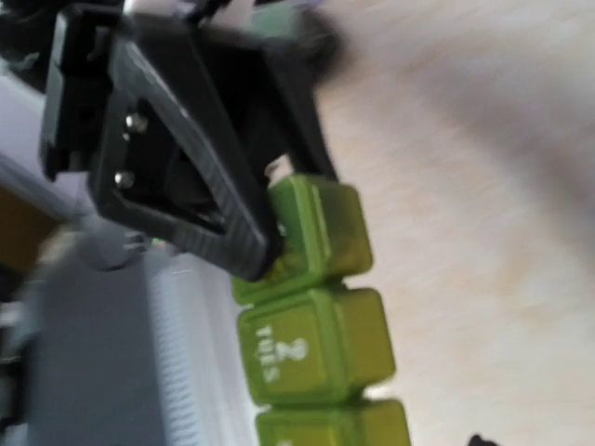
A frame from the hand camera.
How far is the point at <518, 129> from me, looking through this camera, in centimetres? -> 37.4 centimetres, roughly.
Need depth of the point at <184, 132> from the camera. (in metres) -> The point at <184, 132> sits about 0.131 metres away.
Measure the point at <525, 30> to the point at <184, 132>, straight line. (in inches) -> roughly 16.5 inches
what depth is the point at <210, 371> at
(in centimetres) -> Somewhere near 45.0 centimetres.
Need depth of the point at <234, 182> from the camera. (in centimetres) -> About 12.4 centimetres.
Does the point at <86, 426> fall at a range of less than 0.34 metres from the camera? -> No
